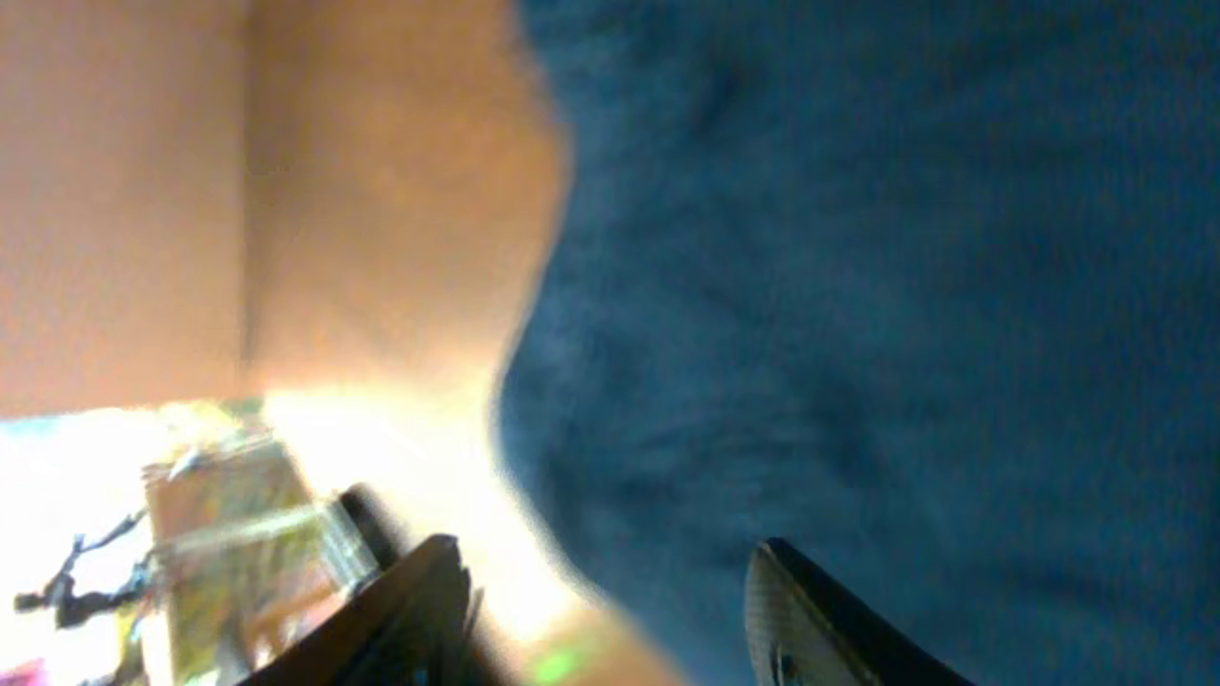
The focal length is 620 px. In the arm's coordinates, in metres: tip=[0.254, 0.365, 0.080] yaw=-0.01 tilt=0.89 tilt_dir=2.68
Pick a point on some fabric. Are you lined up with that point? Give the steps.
Fabric: pixel (866, 359)
Where the gripper would land, going straight down: (869, 462)
Offset right in the image ≈ -0.002 m
Offset up in the image ≈ 0.026 m
Image right, in the arm's axes = (cos(yaw), sin(yaw)) = (cos(-0.01), sin(-0.01)) = (1.000, -0.010)
Image up, in the arm's axes = (-sin(yaw), cos(yaw)) = (0.010, 1.000)
Move = offset right × image right + offset up × image up = -0.002 × (1.000, -0.010) + 0.026 × (0.010, 1.000) = (-0.002, 0.026) m
Target = tip + move = (0.254, 0.365) + (-0.002, 0.026) = (0.252, 0.391) m
Distance to move = √((-0.002)² + 0.026²) = 0.026 m
Lined up (within 0.02 m)? 0.026 ≥ 0.02, so no
